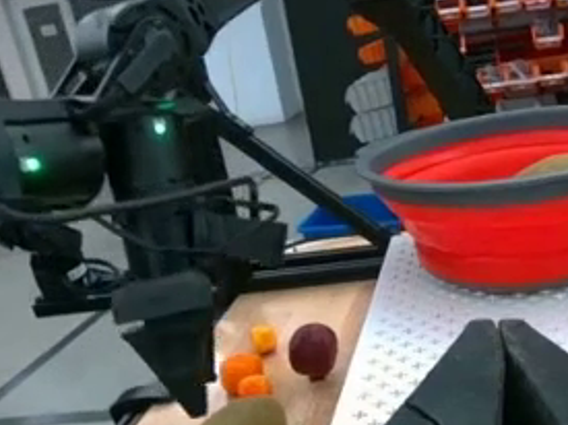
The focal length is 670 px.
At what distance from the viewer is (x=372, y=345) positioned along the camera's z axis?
0.359 metres

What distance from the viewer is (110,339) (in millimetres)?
3309

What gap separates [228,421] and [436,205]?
255 mm

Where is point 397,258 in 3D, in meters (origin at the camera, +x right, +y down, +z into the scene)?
(0.081, 0.033, 0.469)

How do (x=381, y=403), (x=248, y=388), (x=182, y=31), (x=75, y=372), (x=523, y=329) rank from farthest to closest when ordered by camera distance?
(x=75, y=372) → (x=248, y=388) → (x=182, y=31) → (x=381, y=403) → (x=523, y=329)

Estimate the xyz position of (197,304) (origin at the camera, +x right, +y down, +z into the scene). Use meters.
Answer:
(-0.050, 0.056, 0.423)

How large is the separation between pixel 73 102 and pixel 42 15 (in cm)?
592.2

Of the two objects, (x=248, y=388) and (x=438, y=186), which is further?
(x=248, y=388)

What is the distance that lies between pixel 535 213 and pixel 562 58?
88.71 inches

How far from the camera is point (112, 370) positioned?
299.2 centimetres

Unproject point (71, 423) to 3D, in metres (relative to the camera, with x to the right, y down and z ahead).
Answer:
(-0.753, 0.775, 2.617)

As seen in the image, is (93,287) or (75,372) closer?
(93,287)

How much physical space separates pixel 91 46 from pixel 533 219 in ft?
1.012

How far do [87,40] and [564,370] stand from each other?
0.448 m

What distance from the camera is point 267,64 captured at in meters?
5.907

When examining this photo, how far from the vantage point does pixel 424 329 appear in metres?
0.361

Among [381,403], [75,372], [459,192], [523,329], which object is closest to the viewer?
[523,329]

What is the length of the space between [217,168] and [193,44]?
35.8 centimetres

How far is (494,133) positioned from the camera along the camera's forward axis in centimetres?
49.5

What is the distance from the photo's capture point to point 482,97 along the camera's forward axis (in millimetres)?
686

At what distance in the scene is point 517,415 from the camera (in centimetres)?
7.9

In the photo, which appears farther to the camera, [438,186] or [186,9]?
[186,9]

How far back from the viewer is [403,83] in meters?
2.975
